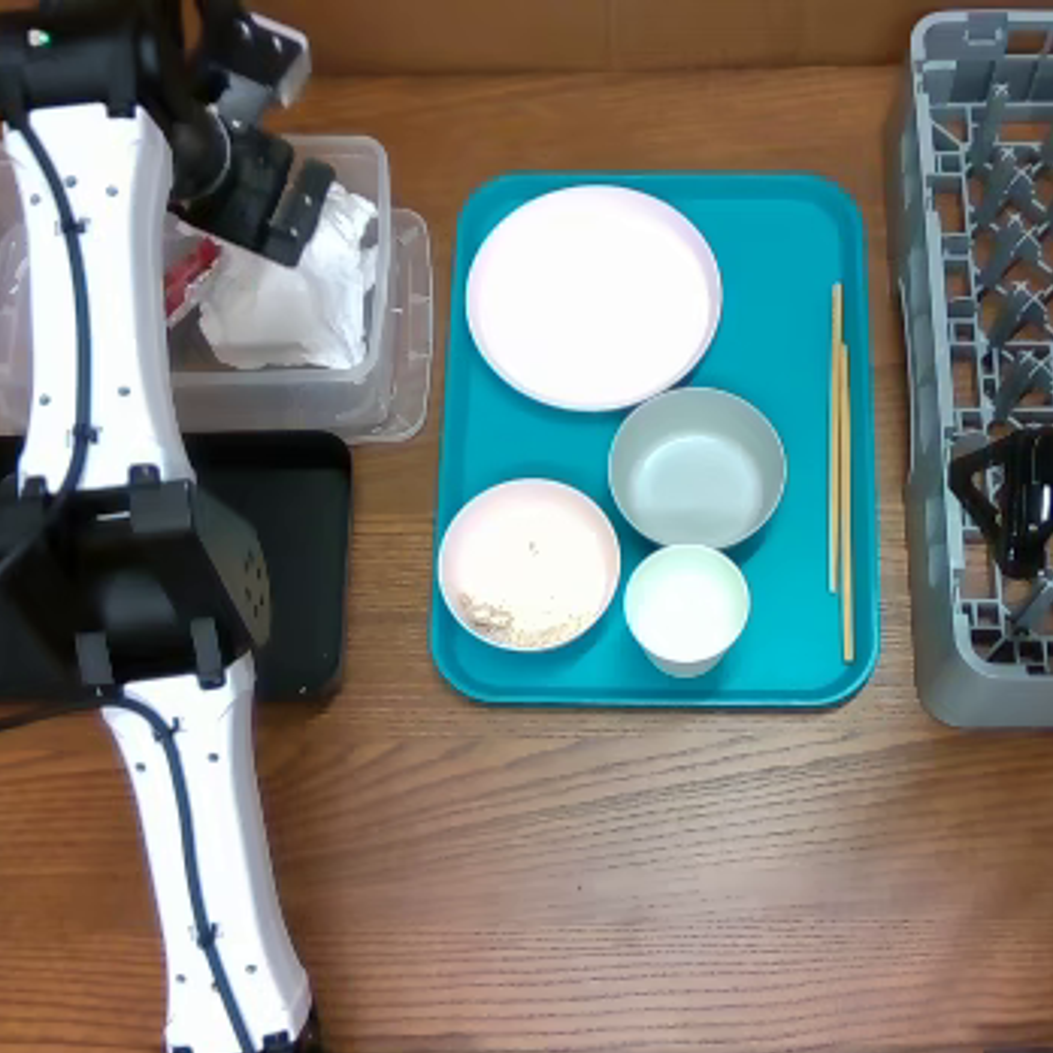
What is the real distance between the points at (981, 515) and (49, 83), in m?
0.47
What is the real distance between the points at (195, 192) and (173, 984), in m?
0.42
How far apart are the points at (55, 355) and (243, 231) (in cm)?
23.3
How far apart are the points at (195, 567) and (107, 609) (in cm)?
6.4
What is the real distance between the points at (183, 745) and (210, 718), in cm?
1.8
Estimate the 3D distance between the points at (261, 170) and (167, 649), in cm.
31.1
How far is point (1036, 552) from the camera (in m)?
0.61
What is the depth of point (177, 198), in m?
0.78
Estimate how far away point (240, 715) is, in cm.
67.5
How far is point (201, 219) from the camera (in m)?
0.81
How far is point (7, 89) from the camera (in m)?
0.62
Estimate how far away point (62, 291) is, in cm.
60.2
